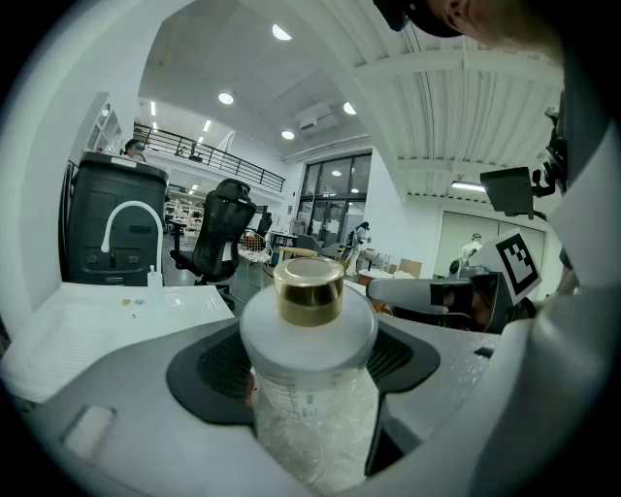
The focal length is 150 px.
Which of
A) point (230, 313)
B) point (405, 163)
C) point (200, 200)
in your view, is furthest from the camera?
point (200, 200)

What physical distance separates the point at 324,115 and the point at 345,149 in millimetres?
1483

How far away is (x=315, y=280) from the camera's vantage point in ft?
0.229

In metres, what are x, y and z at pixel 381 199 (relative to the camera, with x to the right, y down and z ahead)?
(2.283, -1.452, 4.212)

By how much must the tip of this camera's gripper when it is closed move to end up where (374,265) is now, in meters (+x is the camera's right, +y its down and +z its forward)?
(1.847, 0.509, 3.847)

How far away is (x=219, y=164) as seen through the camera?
4604mm

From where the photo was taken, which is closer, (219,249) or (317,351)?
(317,351)

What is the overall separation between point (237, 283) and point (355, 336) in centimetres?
209.7

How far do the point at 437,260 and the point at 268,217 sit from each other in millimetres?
4561

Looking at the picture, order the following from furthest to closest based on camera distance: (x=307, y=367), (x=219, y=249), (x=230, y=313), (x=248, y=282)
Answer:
(x=248, y=282) > (x=219, y=249) > (x=230, y=313) > (x=307, y=367)

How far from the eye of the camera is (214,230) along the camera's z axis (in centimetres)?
99.2

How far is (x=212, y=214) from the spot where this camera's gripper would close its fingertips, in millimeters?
1096

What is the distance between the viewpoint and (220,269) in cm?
105.8

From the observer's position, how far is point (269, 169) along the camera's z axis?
249.61 inches

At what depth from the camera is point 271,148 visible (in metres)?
5.808

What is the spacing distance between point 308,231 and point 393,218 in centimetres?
348.7

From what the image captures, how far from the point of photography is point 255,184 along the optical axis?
19.261ft

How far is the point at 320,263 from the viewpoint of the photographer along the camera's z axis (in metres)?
0.083

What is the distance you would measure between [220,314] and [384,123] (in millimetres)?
2438

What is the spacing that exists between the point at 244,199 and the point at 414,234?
14.335ft

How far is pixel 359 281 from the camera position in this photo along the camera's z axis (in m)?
1.861

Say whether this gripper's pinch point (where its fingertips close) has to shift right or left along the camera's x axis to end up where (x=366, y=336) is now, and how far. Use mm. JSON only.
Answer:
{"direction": "right", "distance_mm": 25}

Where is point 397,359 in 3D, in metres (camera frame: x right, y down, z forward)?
(0.053, 0.068, 0.067)

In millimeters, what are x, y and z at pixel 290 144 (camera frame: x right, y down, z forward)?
(-837, -4688, 5958)

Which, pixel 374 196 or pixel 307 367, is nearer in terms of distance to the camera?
pixel 307 367

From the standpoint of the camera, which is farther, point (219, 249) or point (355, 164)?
point (355, 164)

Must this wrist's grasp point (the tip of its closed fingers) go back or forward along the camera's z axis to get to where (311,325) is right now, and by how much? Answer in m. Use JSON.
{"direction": "back", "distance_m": 0.037}
